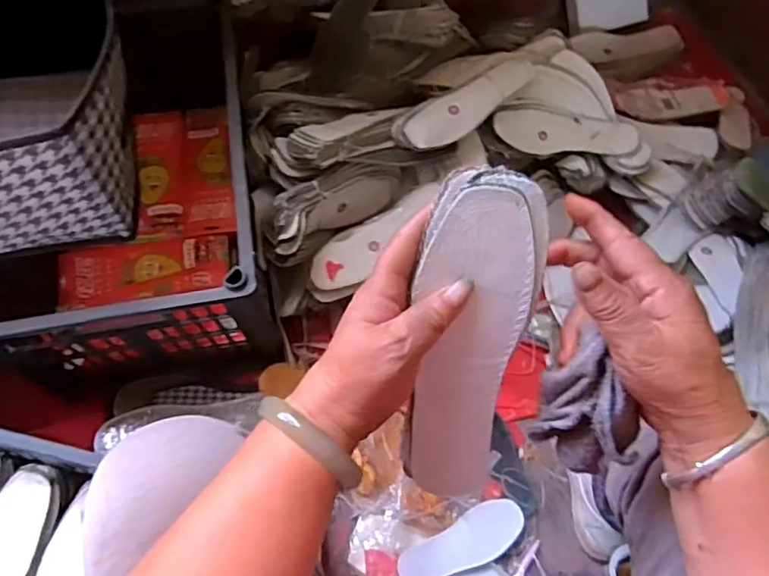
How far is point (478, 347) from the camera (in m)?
0.357
